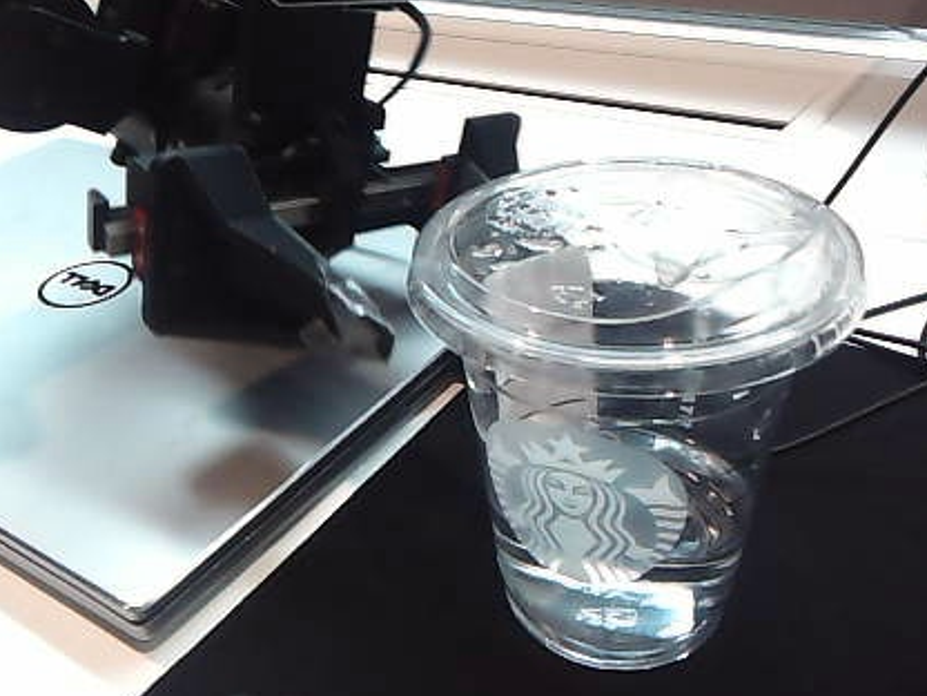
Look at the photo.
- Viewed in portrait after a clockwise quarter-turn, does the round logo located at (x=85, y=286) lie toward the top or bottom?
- Top
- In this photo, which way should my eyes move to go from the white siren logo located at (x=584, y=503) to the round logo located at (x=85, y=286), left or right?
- Left
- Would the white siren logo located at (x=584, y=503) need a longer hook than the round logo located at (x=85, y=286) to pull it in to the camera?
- No
